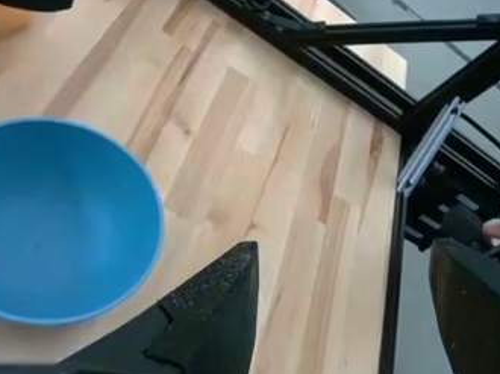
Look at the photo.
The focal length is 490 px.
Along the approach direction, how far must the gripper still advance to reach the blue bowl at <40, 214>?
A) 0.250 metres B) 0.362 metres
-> A
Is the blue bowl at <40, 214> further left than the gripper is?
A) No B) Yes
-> B
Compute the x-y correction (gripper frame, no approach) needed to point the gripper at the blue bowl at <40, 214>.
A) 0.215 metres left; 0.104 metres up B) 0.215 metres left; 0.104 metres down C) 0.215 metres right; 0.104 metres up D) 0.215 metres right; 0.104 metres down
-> B
